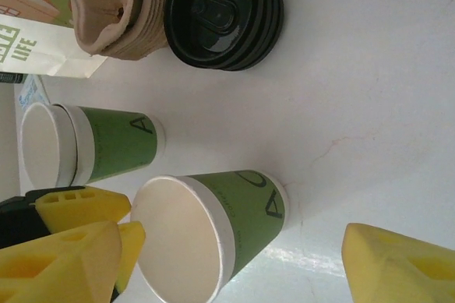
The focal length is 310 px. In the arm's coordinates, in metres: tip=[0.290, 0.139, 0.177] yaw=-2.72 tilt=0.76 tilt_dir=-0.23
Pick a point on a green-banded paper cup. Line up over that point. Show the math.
Green-banded paper cup: pixel (231, 228)
Going straight down, the gripper lands at: (366, 168)
Gap right in the picture ≈ -0.053 m
Gap up in the picture ≈ -0.030 m
Picture right, in the arm's axes = (cos(yaw), sin(yaw)) = (cos(-2.72), sin(-2.72)) = (-0.912, -0.409)
Picture up, in the arm's axes = (-sin(yaw), cos(yaw)) = (0.409, -0.912)
Move = gap right · picture right + gap up · picture up = -0.053 · (-0.912, -0.409) + (-0.030) · (0.409, -0.912) = (0.036, 0.049) m
Target = tip + move = (0.290, 0.139) + (0.036, 0.049) = (0.326, 0.188) m
Distance to move = √(0.036² + 0.049²) = 0.061 m
Already lined up (within 0.02 m)? 0.061 ≥ 0.02, so no
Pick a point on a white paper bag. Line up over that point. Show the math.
White paper bag: pixel (16, 45)
Going straight down, the gripper lands at: (366, 168)
Gap right in the picture ≈ -0.348 m
Gap up in the picture ≈ 0.117 m
Picture right, in the arm's axes = (cos(yaw), sin(yaw)) = (cos(-2.72), sin(-2.72)) = (-0.912, -0.409)
Picture up, in the arm's axes = (-sin(yaw), cos(yaw)) = (0.409, -0.912)
Move = gap right · picture right + gap up · picture up = -0.348 · (-0.912, -0.409) + 0.117 · (0.409, -0.912) = (0.365, 0.036) m
Target = tip + move = (0.290, 0.139) + (0.365, 0.036) = (0.655, 0.175) m
Distance to move = √(0.365² + 0.036²) = 0.367 m
Already lined up (within 0.02 m)? 0.367 ≥ 0.02, so no
